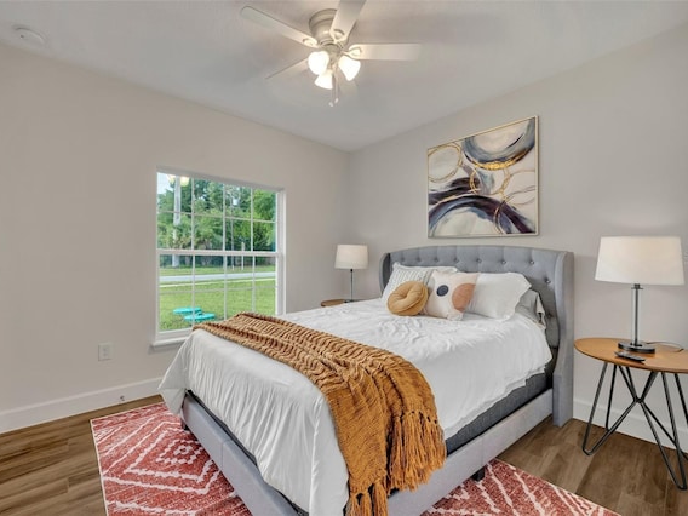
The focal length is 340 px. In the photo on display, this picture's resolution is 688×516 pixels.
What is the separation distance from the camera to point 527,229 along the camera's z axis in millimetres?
2804

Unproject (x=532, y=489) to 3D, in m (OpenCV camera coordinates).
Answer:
(0.96, 1.18, 1.74)

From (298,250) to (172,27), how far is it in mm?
2381

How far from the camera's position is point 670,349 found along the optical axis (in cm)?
201

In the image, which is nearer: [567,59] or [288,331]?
[288,331]

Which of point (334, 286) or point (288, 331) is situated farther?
point (334, 286)

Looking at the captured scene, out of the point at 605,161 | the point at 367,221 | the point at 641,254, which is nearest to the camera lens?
the point at 641,254

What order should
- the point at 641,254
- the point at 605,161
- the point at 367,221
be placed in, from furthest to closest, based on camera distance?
the point at 367,221, the point at 605,161, the point at 641,254

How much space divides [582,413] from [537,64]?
2.58m

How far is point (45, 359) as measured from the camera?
2433 mm

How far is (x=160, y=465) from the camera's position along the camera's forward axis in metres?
1.89

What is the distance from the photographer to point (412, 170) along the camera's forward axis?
373 centimetres

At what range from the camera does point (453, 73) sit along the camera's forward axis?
8.54ft

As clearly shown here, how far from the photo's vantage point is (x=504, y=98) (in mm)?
2949

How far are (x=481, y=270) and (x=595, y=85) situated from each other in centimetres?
159

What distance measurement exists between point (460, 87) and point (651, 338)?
228 centimetres

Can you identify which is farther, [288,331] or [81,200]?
[81,200]

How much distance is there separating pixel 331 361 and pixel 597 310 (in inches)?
84.7

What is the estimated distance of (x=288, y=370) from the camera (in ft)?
4.71

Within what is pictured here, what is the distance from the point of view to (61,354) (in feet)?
8.18

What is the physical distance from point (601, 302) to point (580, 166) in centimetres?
100

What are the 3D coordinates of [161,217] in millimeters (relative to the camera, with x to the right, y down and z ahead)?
(-1660, -369, 3065)

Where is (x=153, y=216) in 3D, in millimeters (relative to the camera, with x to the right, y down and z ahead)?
(-1658, -363, 2925)
